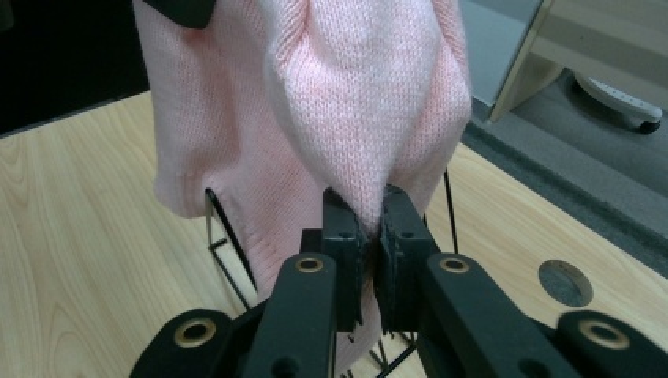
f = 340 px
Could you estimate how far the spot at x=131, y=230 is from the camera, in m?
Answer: Around 0.352 meters.
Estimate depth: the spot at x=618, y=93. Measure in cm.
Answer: About 142.7 centimeters from the camera.
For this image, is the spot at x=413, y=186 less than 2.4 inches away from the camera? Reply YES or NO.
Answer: NO.
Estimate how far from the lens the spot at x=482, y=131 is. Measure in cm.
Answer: Maybe 139.9 centimeters.
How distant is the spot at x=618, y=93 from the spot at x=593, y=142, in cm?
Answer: Around 26.7 centimeters.
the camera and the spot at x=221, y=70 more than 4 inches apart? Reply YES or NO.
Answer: YES.
